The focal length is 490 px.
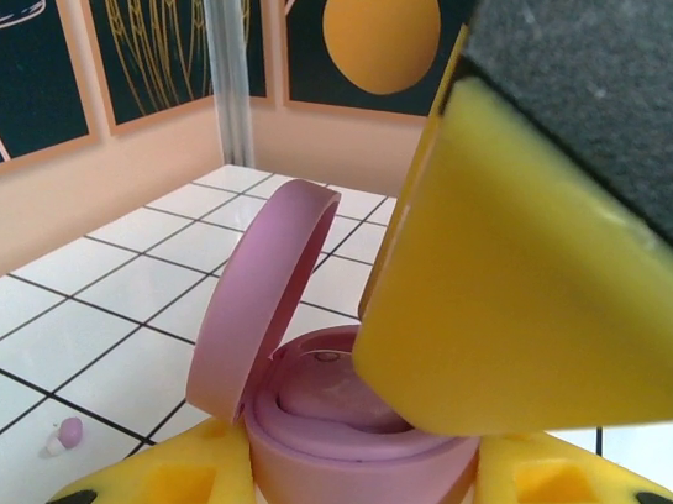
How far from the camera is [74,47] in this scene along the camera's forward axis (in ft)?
1.894

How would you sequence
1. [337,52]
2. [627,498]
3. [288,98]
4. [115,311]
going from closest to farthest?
1. [627,498]
2. [115,311]
3. [337,52]
4. [288,98]

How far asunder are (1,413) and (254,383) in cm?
39.3

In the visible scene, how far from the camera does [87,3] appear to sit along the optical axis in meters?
0.579

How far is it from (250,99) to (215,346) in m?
0.828

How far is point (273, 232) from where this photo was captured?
6.5 centimetres

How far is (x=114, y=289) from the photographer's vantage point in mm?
517

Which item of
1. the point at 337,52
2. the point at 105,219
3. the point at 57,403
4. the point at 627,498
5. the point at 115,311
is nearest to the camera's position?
the point at 627,498

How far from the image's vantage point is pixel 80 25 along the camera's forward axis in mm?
578

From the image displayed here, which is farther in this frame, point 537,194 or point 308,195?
point 308,195

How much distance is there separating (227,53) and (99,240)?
0.373 meters

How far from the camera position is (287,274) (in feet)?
0.208

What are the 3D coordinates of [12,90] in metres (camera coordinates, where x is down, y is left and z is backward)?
(-0.170, 0.342, -0.524)

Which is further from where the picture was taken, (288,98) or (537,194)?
(288,98)

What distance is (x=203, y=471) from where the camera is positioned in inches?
2.66

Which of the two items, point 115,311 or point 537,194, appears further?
point 115,311

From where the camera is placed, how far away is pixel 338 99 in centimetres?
77.0

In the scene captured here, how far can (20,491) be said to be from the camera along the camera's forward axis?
1.041 feet

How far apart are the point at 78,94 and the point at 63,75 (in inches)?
1.03

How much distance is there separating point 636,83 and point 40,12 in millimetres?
651

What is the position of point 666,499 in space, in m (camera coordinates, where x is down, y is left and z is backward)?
(0.031, -0.041, -0.058)

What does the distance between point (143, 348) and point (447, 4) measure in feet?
1.850

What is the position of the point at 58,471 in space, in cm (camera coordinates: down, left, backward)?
(14.9, 18.8, -33.0)
